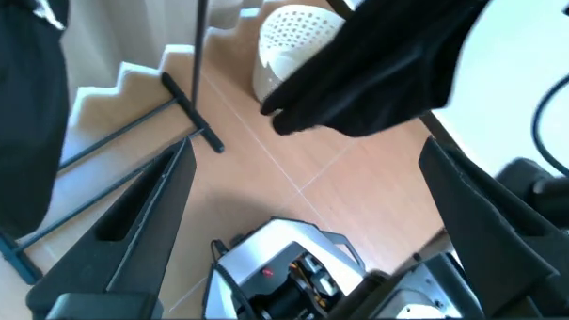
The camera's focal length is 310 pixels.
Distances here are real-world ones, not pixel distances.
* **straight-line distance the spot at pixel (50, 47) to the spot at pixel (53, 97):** 7.8 centimetres
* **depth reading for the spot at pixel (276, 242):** 105.5 centimetres
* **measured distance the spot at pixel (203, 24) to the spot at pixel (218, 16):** 64.0 centimetres
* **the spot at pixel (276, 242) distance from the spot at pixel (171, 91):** 76.4 centimetres
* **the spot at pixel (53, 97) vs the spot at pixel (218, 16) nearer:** the spot at pixel (53, 97)
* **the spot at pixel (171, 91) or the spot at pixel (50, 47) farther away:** the spot at pixel (171, 91)
